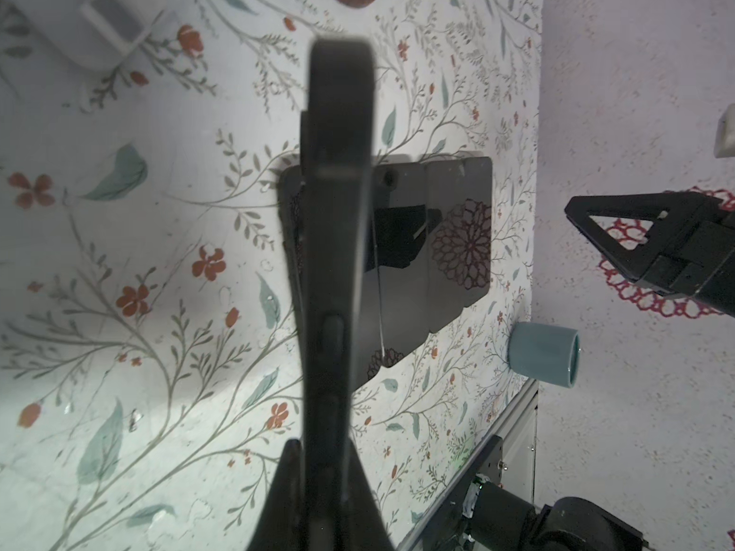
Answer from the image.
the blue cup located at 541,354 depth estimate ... 48 cm
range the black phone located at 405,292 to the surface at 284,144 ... 15 cm
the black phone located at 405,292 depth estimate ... 27 cm
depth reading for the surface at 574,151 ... 56 cm
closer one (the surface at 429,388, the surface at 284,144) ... The surface at 284,144
